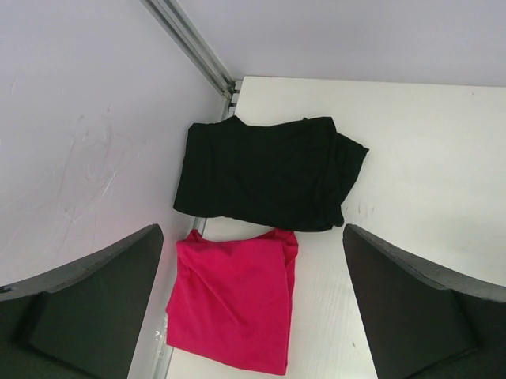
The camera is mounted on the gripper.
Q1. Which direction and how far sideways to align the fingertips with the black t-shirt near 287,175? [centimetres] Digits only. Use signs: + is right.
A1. 5.5

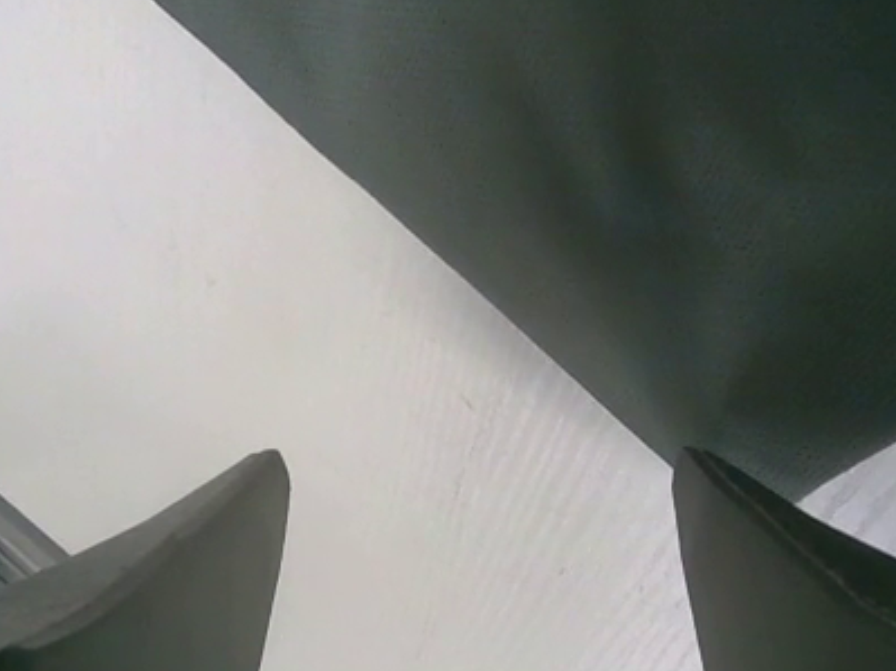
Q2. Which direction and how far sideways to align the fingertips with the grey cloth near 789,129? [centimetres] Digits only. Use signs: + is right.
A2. 4.6

